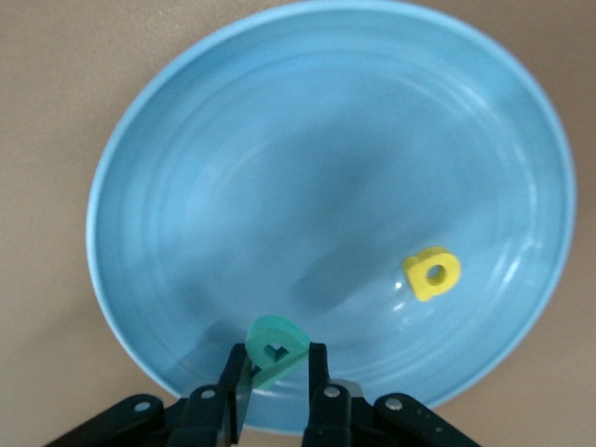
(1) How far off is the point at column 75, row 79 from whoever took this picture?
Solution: 134 millimetres
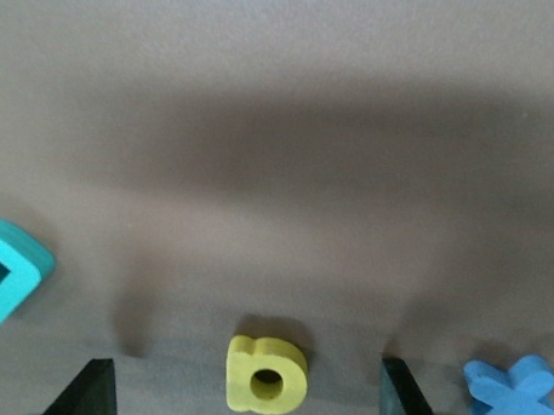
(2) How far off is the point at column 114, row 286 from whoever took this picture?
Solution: 144 millimetres
